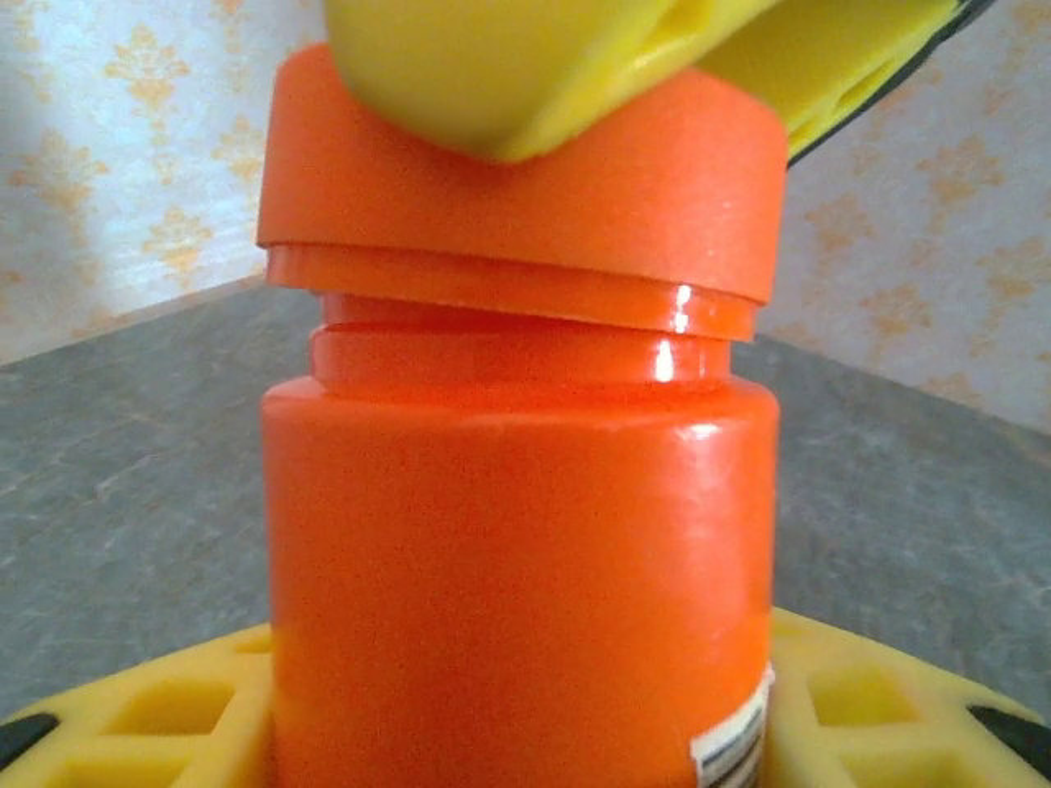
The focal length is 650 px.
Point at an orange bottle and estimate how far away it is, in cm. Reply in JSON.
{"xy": [519, 450], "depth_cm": 4.8}
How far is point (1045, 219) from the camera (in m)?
0.496
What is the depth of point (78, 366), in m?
0.413
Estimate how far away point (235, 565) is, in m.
0.293
